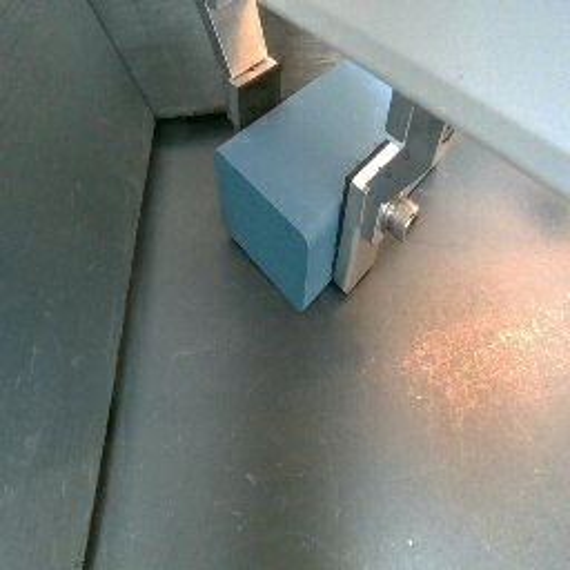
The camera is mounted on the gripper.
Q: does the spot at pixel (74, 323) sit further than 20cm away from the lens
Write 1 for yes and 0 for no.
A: 0
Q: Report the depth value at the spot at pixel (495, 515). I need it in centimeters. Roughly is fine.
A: Estimated at 10cm.
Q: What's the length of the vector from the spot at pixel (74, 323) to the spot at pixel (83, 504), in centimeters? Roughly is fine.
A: It comes to 4cm.
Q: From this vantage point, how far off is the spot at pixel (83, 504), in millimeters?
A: 93mm from the camera.
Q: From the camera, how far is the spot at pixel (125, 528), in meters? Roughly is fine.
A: Estimated at 0.10m.
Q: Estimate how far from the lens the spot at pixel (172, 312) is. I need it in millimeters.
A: That's 134mm.
